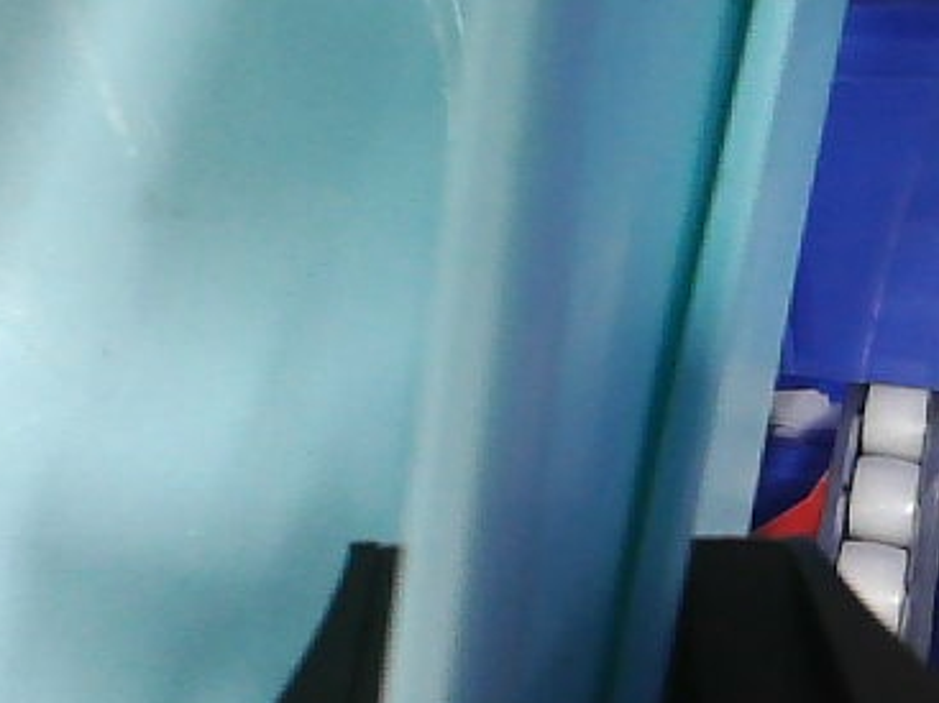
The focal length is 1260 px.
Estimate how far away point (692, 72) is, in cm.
9.5
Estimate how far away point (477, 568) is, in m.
0.073
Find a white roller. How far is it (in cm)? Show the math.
Position in the image: (894, 412)
Edges: (890, 456), (899, 387)
Apparent size = sqrt((899 - 890)^2 + (456 - 387)^2) = 70 px
Real size ≈ 2.7 cm
Depth = focal length * real size / apparent size = 1260 * 2.7 / 70 = 48.6 cm
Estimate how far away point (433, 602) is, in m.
0.073
